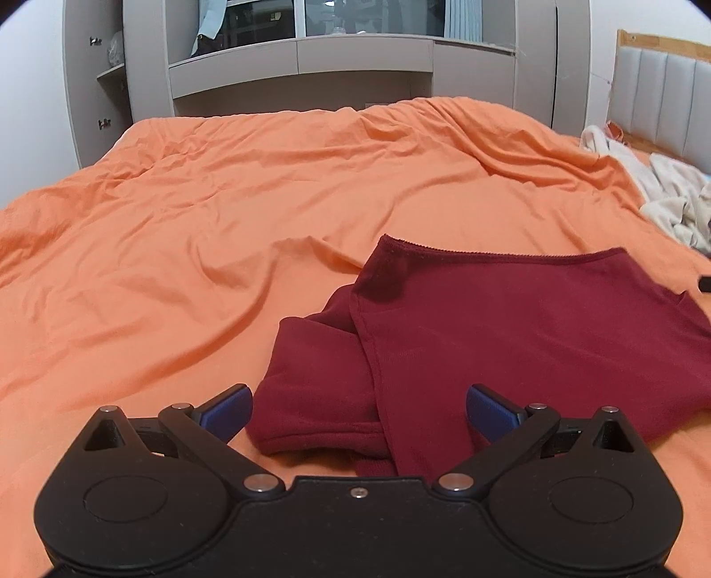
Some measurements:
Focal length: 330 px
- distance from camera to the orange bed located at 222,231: 45.0 centimetres
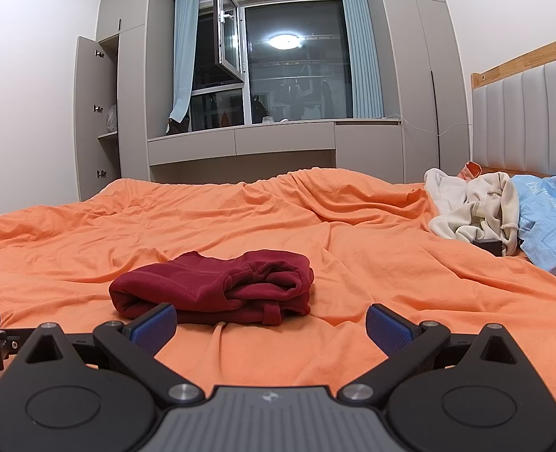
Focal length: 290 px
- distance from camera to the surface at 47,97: 149.2 centimetres
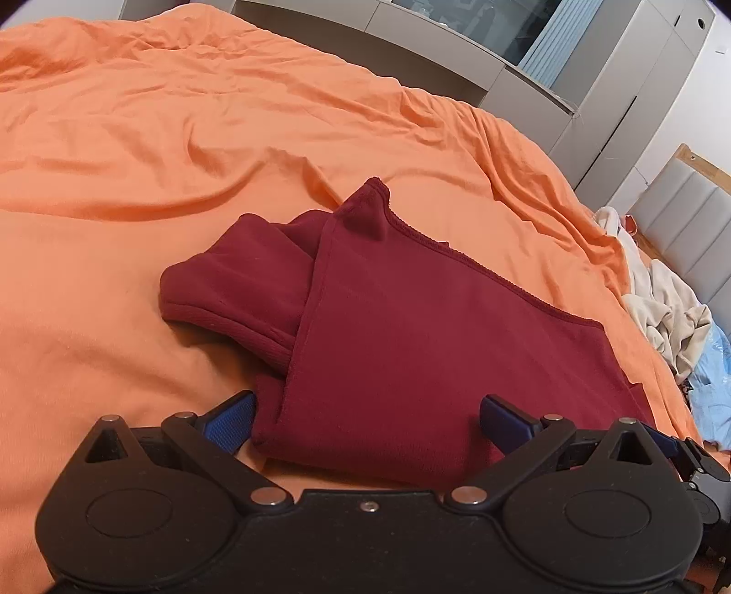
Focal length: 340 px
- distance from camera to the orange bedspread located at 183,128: 32.9 centimetres
